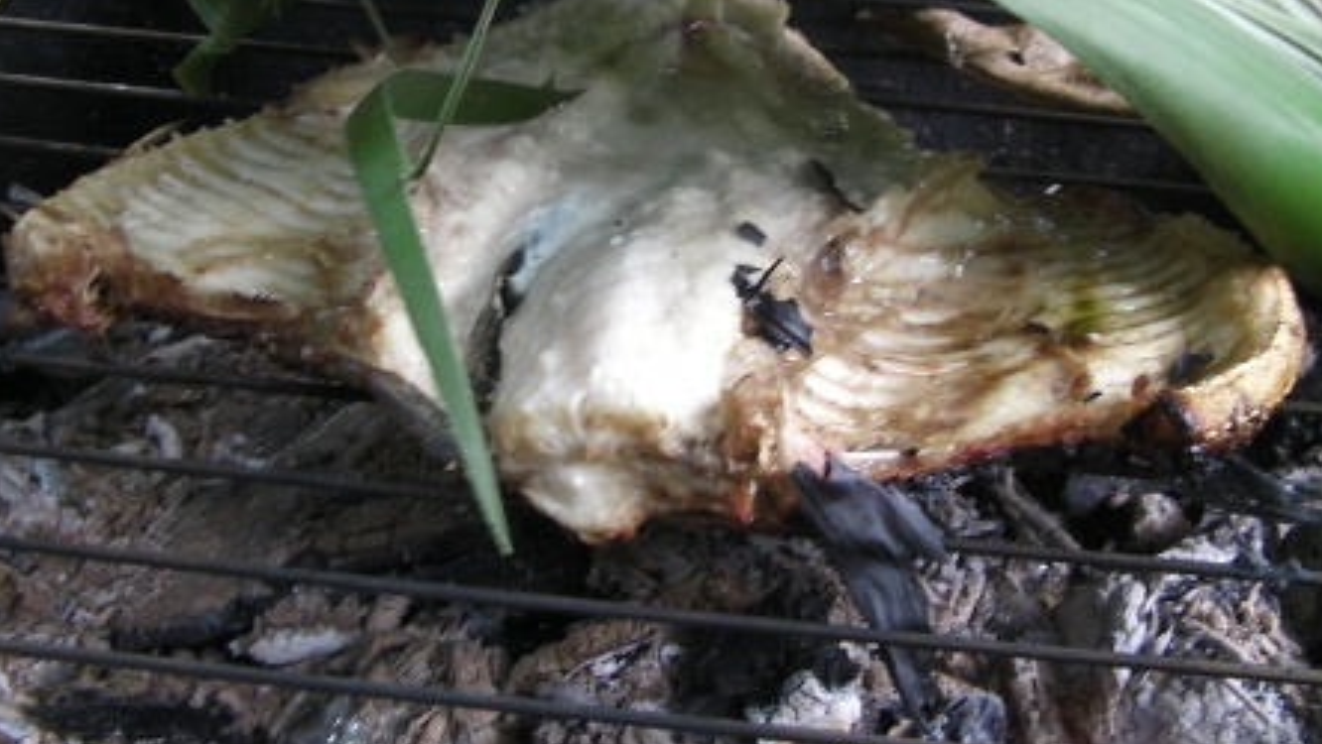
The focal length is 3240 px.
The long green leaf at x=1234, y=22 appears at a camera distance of 65.0 centimeters.
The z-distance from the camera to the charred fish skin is 70.9 centimeters.
